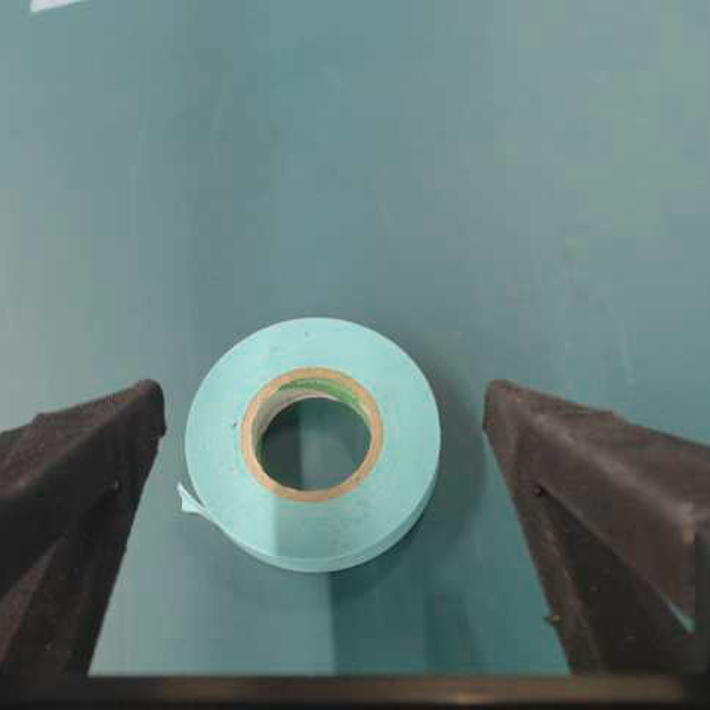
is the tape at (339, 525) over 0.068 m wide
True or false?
false
